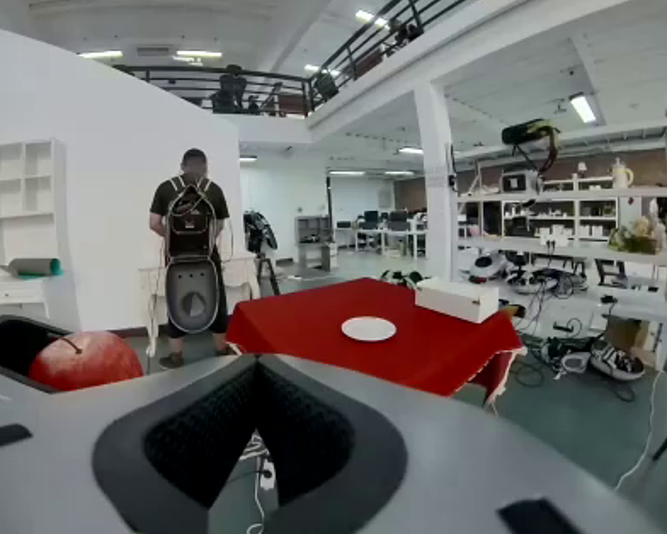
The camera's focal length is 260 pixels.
> How far is point (455, 235) from me, looking through this camera (m)? No need to be exact.
2.7 meters.
> Which has more distance from the camera: point (96, 289) or point (325, 177)?
Point (325, 177).
> Need to know the nearer one: point (274, 221) or point (385, 80).
Point (385, 80).
